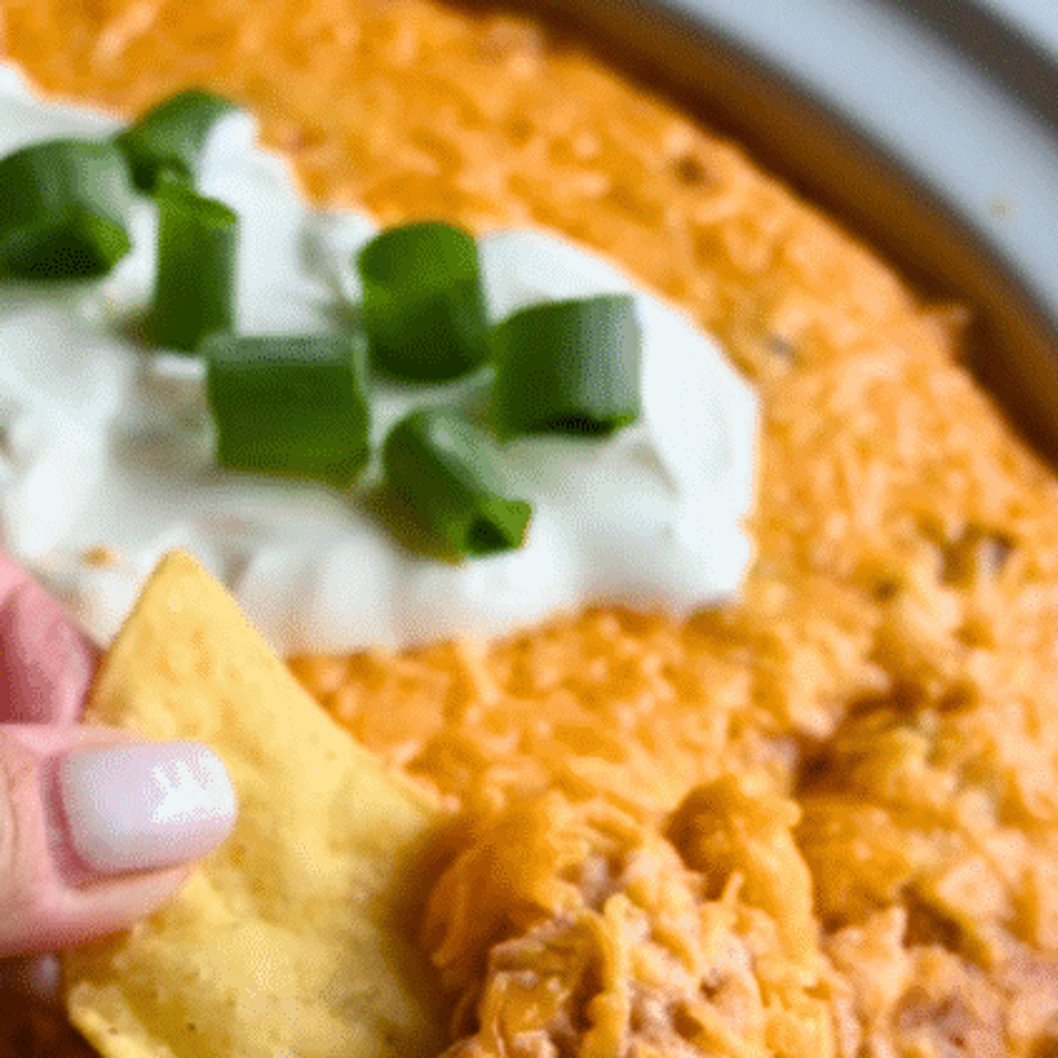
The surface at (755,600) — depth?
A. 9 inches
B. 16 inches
B. 16 inches
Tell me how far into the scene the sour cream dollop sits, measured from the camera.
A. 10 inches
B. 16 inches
B. 16 inches
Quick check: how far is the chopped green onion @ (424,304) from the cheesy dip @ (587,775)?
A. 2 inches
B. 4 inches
A. 2 inches
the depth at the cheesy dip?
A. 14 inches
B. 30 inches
A. 14 inches
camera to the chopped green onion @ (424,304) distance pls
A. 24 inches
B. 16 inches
B. 16 inches
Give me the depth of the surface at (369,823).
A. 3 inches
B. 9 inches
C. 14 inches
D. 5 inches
C. 14 inches
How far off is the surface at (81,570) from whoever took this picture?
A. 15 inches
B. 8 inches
A. 15 inches
